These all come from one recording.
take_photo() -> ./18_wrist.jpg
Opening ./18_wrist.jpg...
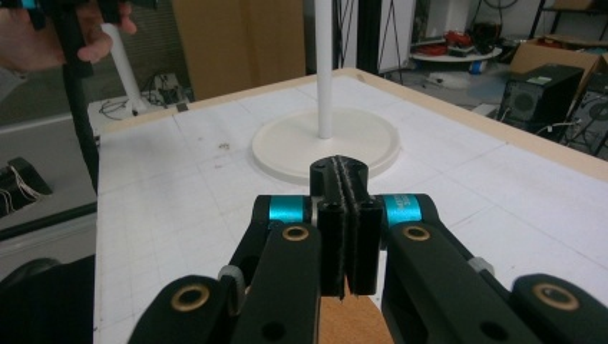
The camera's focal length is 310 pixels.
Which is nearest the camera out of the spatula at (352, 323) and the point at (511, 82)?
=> The spatula at (352, 323)
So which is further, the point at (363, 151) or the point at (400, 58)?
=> The point at (400, 58)
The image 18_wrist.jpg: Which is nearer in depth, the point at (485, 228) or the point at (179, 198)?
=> The point at (485, 228)
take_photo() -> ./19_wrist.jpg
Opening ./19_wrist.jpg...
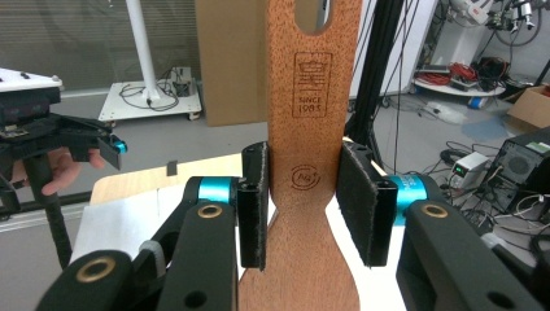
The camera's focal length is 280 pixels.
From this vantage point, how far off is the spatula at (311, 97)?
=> 8.8 cm
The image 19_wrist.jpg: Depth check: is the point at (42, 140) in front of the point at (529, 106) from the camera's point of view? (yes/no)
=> Yes
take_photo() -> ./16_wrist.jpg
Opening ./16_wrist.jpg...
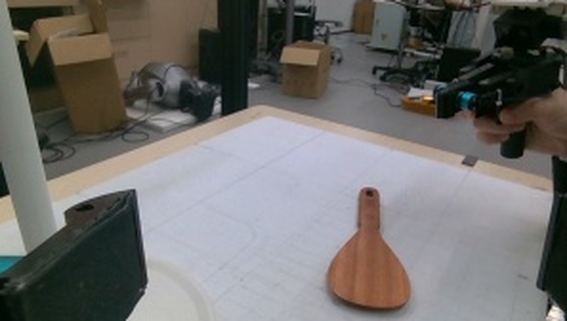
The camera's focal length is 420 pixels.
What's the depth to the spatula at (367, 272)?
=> 38.1 cm
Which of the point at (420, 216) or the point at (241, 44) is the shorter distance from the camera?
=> The point at (420, 216)
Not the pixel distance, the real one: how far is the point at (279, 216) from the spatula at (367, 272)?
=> 13.6 cm
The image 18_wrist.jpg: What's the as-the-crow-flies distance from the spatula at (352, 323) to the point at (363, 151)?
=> 23.6 cm
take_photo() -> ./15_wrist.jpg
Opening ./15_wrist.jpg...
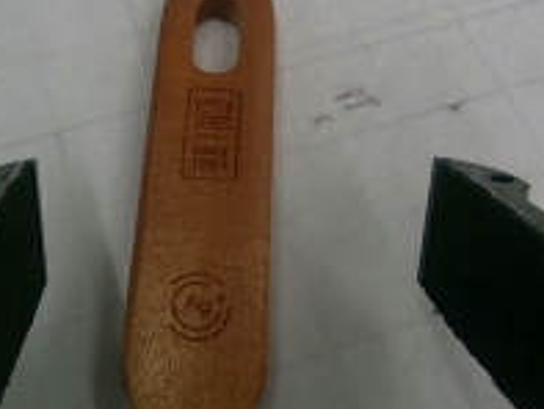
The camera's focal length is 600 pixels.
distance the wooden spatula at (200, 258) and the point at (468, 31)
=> 8.4 cm
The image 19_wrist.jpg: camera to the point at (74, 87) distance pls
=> 229.5 cm
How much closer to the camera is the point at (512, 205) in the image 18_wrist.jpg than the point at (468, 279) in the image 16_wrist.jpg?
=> 7.5 cm
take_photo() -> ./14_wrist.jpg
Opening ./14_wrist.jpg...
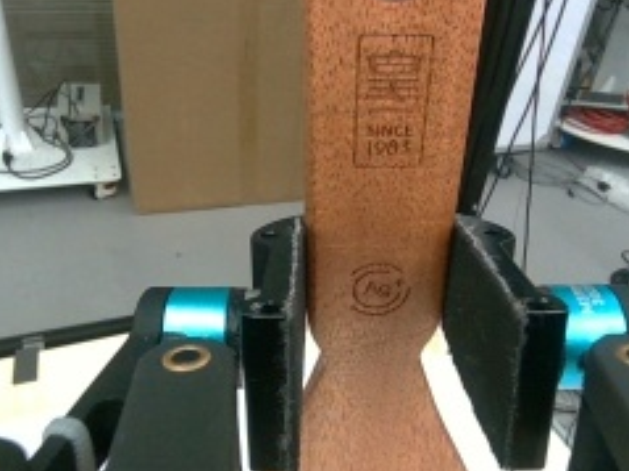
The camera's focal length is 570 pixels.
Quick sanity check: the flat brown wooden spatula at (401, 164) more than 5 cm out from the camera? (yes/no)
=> Yes
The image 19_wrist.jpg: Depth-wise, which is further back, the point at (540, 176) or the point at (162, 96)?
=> The point at (162, 96)
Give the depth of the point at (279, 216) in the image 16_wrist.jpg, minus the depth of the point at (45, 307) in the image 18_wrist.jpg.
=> 14.8 cm
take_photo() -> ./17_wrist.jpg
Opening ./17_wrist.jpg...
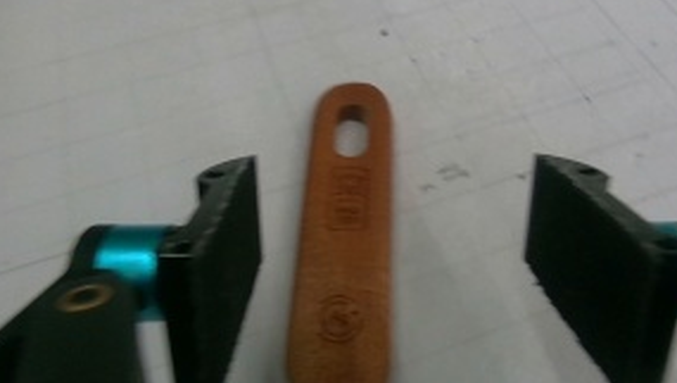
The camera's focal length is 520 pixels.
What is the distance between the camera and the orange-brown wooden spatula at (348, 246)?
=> 13.3 cm
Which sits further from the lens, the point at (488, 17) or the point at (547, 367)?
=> The point at (488, 17)
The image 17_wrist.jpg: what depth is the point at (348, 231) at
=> 13.5 cm
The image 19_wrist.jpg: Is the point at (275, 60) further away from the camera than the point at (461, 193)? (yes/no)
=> No
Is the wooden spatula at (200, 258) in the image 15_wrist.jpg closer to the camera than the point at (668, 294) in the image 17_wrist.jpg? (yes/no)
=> No
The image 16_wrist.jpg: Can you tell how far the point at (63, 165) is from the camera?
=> 191.7 cm
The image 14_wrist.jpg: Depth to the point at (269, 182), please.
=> 195.8 cm
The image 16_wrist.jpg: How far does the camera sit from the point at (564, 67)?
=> 39.7 cm
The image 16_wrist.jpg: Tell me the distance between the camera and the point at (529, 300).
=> 36.8 cm
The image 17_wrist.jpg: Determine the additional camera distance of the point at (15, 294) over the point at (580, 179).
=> 5.3 cm
